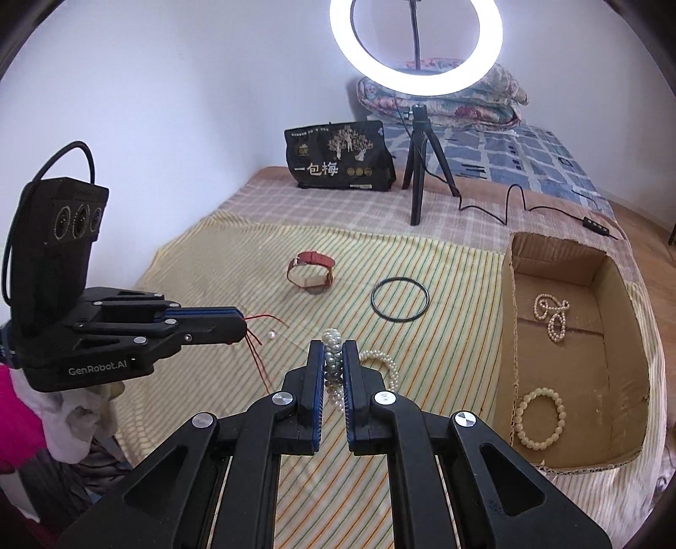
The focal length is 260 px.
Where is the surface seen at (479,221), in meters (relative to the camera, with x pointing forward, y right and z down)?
(0.377, 0.245, -0.098)

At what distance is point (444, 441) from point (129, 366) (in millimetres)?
132

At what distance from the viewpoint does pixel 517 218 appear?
36.6 cm

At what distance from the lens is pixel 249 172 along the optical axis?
2.211 ft

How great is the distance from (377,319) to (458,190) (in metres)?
0.333

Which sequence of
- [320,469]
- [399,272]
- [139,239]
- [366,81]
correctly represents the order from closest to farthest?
1. [320,469]
2. [399,272]
3. [139,239]
4. [366,81]

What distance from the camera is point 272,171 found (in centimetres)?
68.1

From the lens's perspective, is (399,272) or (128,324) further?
(399,272)

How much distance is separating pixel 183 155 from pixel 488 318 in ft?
2.179

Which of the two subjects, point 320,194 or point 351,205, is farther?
point 320,194

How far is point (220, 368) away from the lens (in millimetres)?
280

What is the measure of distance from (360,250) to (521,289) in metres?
0.233

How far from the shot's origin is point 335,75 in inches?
33.32

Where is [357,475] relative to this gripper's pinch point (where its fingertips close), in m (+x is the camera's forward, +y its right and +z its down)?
(0.047, 0.020, 0.130)

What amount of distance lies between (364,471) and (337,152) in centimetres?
53.1

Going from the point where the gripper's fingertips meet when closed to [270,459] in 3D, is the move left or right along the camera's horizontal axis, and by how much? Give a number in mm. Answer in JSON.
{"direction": "left", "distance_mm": 17}

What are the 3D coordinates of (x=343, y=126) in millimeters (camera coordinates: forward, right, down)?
(451, 21, -305)

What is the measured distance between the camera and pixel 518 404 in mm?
174

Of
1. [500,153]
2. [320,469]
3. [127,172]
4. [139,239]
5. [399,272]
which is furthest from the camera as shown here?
[500,153]

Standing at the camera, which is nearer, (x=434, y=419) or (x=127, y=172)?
(x=434, y=419)

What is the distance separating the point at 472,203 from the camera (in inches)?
16.44

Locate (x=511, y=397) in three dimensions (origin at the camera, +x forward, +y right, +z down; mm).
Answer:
(144, 131, 86)

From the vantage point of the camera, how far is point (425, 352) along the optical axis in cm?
24.5

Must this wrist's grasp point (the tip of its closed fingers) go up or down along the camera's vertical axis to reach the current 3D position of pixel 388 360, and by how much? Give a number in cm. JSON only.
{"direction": "down", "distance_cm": 4.4}

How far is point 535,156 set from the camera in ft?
2.002

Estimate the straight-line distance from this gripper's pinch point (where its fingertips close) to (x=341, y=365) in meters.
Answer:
0.017

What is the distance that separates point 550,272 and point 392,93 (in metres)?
1.006
